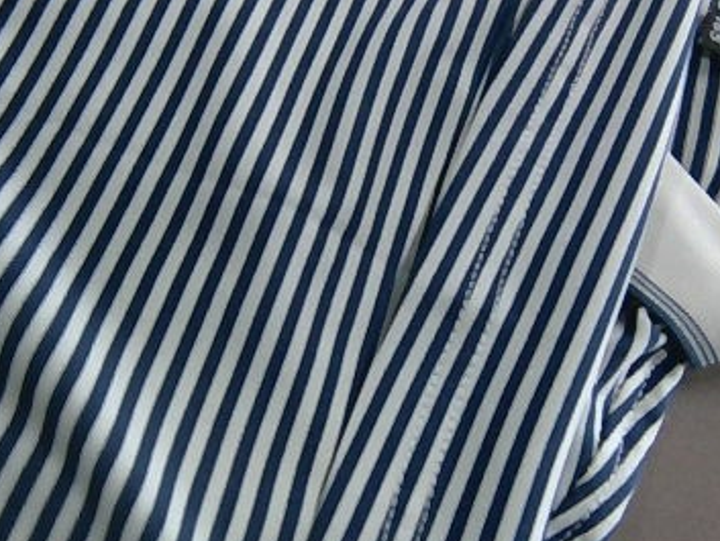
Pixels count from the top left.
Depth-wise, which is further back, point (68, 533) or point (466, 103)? point (466, 103)
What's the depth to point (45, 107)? 209 mm
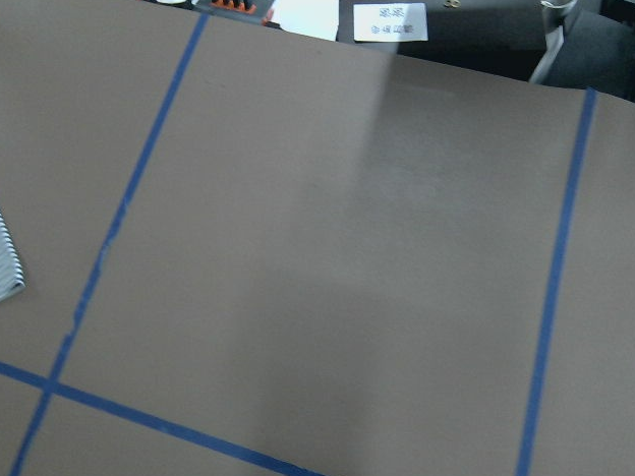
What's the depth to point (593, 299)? 406 mm
